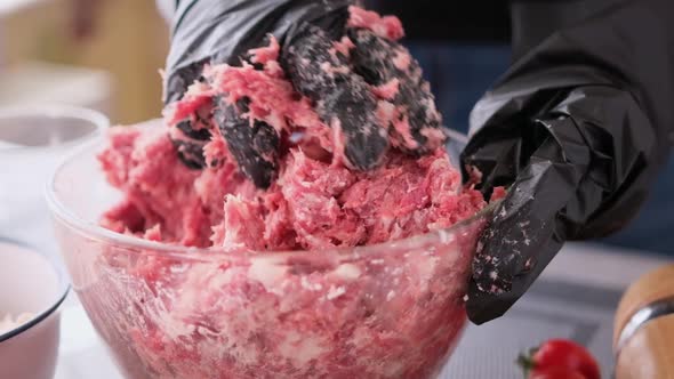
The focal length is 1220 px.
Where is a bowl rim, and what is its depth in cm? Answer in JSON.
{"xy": [240, 253], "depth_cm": 59.8}
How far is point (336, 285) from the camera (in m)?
0.61
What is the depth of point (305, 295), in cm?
60.6
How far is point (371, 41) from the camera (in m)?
0.68
